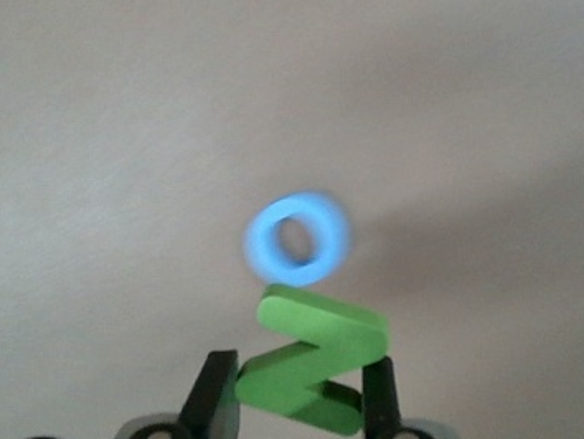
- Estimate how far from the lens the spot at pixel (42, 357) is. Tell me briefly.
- 22.9cm.
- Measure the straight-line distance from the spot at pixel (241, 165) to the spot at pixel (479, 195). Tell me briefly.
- Estimated: 7.9cm.
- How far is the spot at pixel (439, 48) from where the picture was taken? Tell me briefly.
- Roughly 20.0cm.
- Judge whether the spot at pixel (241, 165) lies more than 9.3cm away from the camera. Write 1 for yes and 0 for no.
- 1
